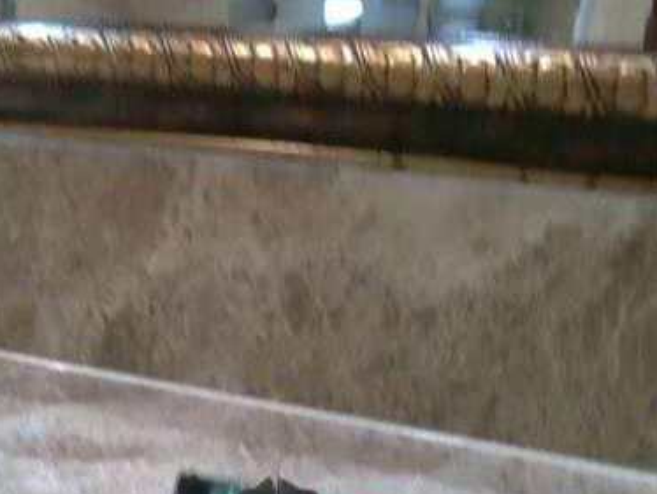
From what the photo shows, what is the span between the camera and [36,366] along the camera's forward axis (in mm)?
388

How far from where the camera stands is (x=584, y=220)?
35.0cm

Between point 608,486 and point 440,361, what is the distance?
10.7 centimetres

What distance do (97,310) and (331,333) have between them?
166 millimetres

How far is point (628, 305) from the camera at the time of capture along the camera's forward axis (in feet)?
1.155

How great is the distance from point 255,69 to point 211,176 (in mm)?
60

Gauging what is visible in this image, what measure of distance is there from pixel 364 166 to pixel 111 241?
0.175 metres

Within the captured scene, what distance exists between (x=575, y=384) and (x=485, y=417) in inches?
2.07

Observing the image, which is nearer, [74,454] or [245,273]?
[74,454]

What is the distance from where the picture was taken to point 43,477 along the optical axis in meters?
0.277

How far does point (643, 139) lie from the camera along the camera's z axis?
33.7 cm

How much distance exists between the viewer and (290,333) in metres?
0.375

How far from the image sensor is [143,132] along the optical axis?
0.372 m

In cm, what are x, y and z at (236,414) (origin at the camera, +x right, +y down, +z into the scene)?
(-6.1, 8.2, 36.6)

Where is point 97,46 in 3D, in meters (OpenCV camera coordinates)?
(-0.146, -0.095, 0.354)

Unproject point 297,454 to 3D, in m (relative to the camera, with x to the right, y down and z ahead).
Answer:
(-0.018, 0.092, 0.333)

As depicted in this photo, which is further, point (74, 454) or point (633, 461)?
point (633, 461)

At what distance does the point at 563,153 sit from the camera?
1.136ft

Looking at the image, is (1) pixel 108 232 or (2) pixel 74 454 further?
(1) pixel 108 232

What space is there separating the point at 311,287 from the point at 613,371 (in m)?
0.181

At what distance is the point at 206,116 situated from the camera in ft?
1.192
